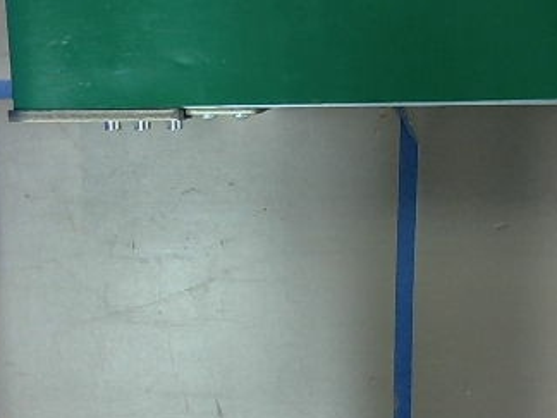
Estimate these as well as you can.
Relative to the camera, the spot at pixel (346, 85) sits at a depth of 35.3 centimetres.
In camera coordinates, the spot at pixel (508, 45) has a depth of 34.7 centimetres.
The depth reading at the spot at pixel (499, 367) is 44.3 centimetres.
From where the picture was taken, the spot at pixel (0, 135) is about 43.8 centimetres away.
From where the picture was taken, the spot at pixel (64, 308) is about 45.2 centimetres away.
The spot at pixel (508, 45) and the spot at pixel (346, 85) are 7.3 centimetres apart.
